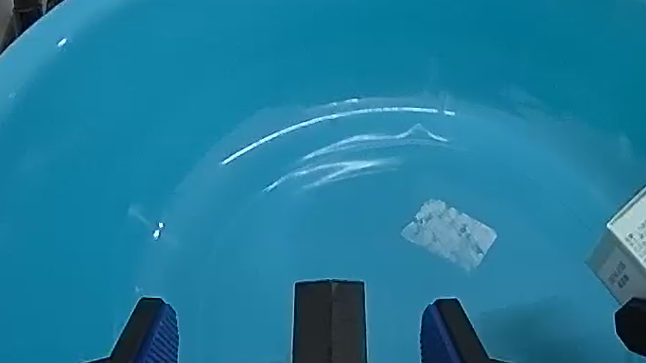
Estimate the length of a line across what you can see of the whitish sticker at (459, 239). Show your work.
True span ≈ 3.7 cm
Opposite edges: (415, 215), (486, 253)
Span in pixels = √((486 - 415)² + (253 - 215)²) = 81 px
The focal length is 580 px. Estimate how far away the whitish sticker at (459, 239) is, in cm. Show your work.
Depth = focal length × true span / span in pixels = 580 × 3.7 / 81 = 26.5 cm
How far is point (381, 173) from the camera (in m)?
0.275
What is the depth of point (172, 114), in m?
0.242
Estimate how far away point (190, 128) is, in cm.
25.0
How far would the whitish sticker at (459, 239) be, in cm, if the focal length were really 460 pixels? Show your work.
Depth = focal length × true span / span in pixels = 460 × 3.7 / 81 = 21.0 cm
